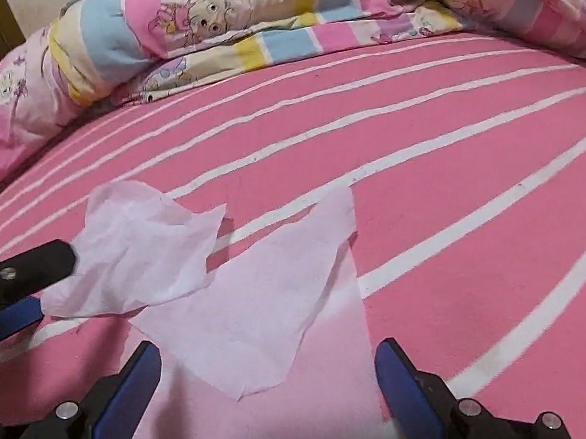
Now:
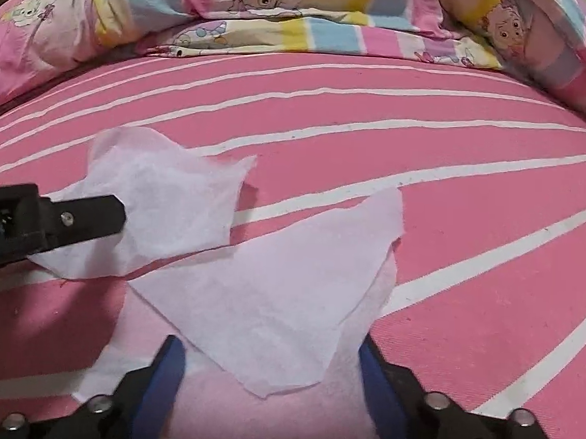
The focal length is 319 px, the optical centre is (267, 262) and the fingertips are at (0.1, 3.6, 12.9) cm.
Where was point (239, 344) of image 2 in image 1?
[214, 357]
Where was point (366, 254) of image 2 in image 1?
[315, 261]
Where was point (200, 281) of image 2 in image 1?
[183, 308]
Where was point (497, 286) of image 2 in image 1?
[464, 256]
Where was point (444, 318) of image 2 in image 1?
[405, 301]
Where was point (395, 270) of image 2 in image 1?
[353, 265]
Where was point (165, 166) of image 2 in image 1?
[149, 212]
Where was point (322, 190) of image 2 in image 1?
[281, 205]
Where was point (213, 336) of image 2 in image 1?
[193, 352]
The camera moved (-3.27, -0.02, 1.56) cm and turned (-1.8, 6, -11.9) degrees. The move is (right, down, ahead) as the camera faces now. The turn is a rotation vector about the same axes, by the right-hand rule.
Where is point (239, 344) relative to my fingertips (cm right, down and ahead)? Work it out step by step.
Same point in image 1: (214, 357)
Lens distortion: small
Without the rotation = (214, 357) rotated by (1.8, -6, 11.9) degrees = (162, 332)
Parallax in x = 162 - 239 = -77 px
Pixels from centre = 162 - 267 = -105 px
Depth = (focal length · move right - pixels from centre · move ahead) / parallax = (319 · (-3.27) - (-105) · 1.56) / (-77) = (-1043.13 - (-163.8)) / (-77) = -879.33 / (-77) = 11.4 cm
Right of the camera = (x - centre x) · depth / focal length = (239 - 267) · 11.4 / 319 = -1.0 cm
Down from the camera = (y - centre y) · depth / focal length = (344 - 262) · 11.4 / 319 = 2.9 cm
From the fingertips = (right, down, depth) - fingertips = (-1.0, 2.9, 11.4) - (0.1, 3.6, 12.9) = (-1.1, -0.7, -1.5) cm
Would closing now pinch that exact spot? yes
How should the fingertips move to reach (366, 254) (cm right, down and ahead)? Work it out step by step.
Same point in image 1: (315, 261)
Lens distortion: small
Without the rotation = (315, 261) rotated by (1.8, -6, 11.9) degrees = (282, 257)
Parallax in x = 282 - 366 = -84 px
Pixels from centre = 282 - 267 = 15 px
Depth = (focal length · move right - pixels from centre · move ahead) / parallax = (319 · (-3.27) - 15 · 1.56) / (-84) = (-1043.13 - 23.4) / (-84) = -1066.53 / (-84) = 12.7 cm
Right of the camera = (x - centre x) · depth / focal length = (366 - 267) · 12.7 / 319 = 3.9 cm
Down from the camera = (y - centre y) · depth / focal length = (254 - 262) · 12.7 / 319 = -0.3 cm
From the fingertips = (right, down, depth) - fingertips = (3.9, -0.3, 12.7) - (0.1, 3.6, 12.9) = (3.8, -3.9, -0.2) cm
Would closing now pinch that exact spot? no
